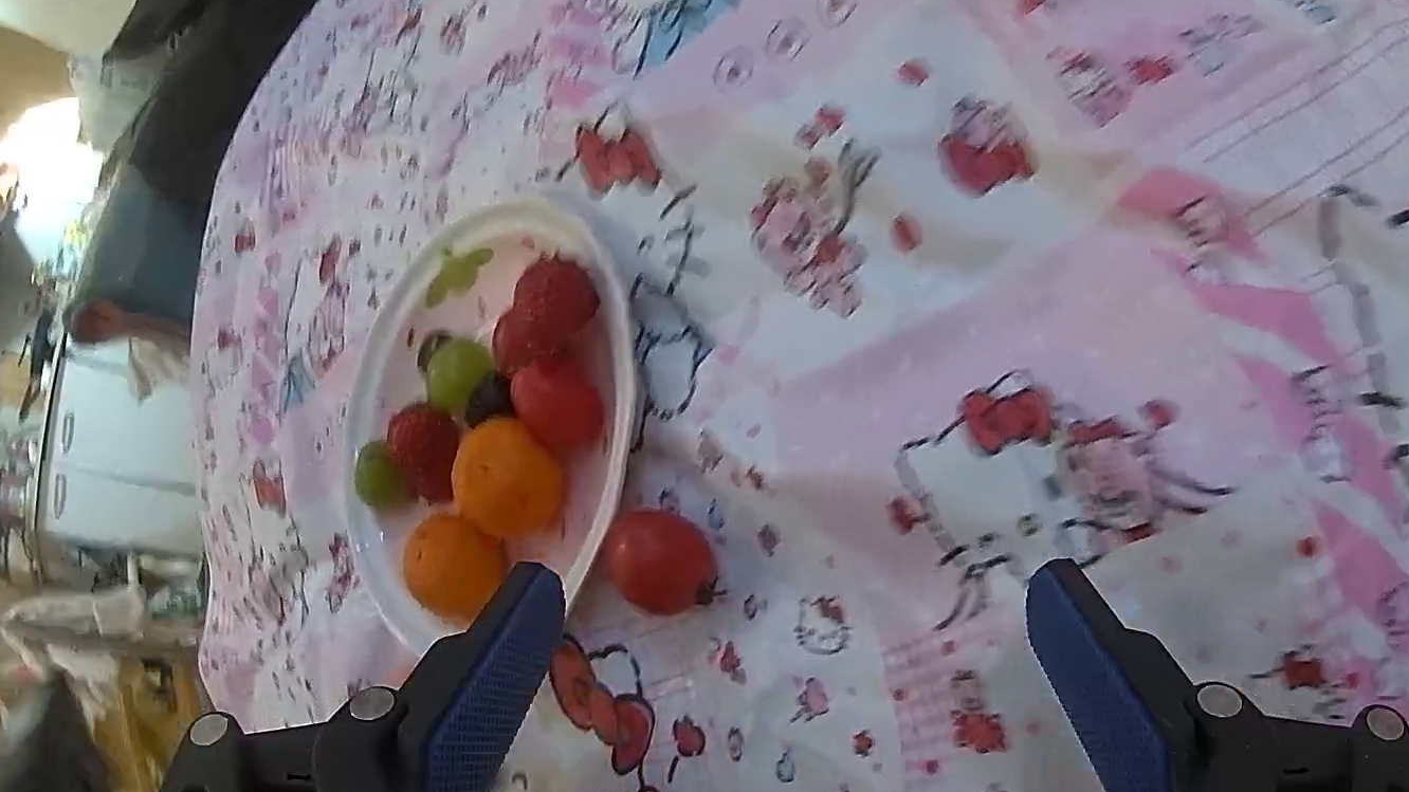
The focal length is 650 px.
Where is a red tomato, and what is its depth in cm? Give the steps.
Location: (659, 559)
Opposite edges: (604, 542), (713, 580)
Size in the image = sqrt((713 - 604)^2 + (580 - 542)^2) = 115 px
Physical size: about 3.5 cm
Distance = focal length * physical size / size in the image = 650 * 3.5 / 115 = 19.8 cm
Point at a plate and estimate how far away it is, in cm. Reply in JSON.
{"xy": [517, 231], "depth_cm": 25.8}
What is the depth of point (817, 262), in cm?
19.8
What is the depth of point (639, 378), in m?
0.22
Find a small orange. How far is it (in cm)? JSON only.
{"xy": [506, 483], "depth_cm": 21.6}
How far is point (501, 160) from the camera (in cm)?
27.8
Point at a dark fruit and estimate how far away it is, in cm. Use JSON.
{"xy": [489, 398], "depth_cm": 23.9}
